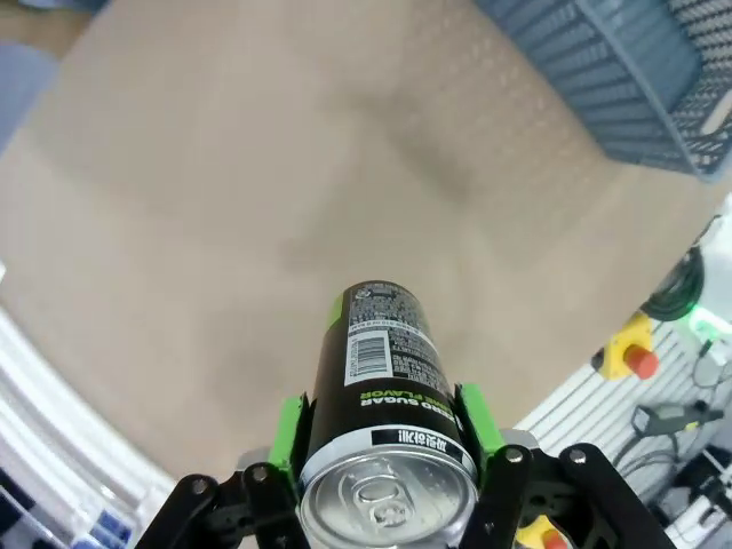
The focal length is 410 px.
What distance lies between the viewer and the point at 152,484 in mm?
394

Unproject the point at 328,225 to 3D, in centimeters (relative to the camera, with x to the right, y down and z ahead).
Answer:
(-3.2, -4.6, 33.9)

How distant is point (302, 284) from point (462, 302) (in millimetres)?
140

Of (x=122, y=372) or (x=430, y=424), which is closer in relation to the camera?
(x=430, y=424)

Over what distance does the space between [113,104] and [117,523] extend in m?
0.490

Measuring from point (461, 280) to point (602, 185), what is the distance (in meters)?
0.165

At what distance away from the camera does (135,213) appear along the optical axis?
1.072ft

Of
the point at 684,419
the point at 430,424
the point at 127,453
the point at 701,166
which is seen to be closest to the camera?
the point at 430,424

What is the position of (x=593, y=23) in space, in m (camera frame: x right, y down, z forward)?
(0.141, -0.161, 0.197)

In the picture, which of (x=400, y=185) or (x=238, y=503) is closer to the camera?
(x=238, y=503)

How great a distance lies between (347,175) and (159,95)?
181 millimetres

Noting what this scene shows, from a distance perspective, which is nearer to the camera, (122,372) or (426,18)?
(426,18)

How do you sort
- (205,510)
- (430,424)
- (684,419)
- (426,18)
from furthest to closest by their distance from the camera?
(684,419), (426,18), (430,424), (205,510)

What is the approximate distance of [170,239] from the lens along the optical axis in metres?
0.334

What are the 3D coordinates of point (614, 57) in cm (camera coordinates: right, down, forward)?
(16.0, -14.4, 20.7)

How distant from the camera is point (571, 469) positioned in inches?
3.57

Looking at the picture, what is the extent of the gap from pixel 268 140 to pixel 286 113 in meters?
0.026

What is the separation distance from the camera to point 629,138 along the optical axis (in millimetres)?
273

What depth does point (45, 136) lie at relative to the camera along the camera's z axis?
0.986ft

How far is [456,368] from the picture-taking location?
37.7cm

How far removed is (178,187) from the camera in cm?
32.4

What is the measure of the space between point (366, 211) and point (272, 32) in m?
0.173

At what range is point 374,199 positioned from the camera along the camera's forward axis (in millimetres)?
336
